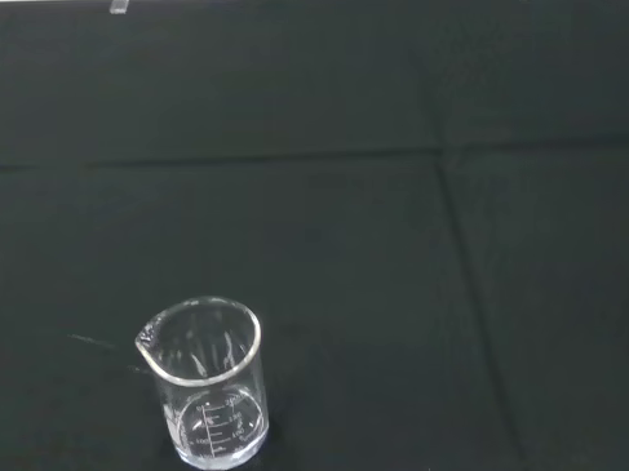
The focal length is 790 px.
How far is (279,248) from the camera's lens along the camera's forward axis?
66.0 centimetres

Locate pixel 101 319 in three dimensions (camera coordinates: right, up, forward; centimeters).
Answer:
(-16.1, -6.4, 60.8)

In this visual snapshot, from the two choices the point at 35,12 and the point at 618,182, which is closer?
the point at 618,182

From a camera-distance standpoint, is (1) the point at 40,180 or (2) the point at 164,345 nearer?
(2) the point at 164,345

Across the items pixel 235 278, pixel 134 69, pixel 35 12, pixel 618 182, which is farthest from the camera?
pixel 35 12

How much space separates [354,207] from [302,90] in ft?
0.633

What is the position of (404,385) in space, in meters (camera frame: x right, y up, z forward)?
(0.064, -0.106, 0.553)

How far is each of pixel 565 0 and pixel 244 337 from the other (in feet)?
2.237

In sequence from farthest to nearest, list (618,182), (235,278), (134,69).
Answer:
(134,69) → (618,182) → (235,278)

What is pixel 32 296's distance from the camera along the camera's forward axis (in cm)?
62.9

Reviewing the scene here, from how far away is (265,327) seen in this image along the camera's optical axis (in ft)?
1.960

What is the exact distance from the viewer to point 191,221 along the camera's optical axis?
68.7 centimetres

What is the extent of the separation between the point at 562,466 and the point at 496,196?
26.9 centimetres

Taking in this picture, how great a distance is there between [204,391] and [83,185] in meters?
0.336

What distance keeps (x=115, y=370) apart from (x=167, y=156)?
0.251 meters

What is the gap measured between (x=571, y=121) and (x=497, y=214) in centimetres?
16.6

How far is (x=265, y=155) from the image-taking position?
75.3 centimetres

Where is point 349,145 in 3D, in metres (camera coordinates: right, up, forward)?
(0.034, 0.088, 0.761)

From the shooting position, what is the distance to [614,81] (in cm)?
82.7

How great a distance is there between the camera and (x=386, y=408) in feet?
1.773

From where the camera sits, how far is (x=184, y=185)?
724 millimetres

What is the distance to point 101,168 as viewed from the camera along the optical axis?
29.33 inches

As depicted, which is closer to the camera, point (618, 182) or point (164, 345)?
point (164, 345)
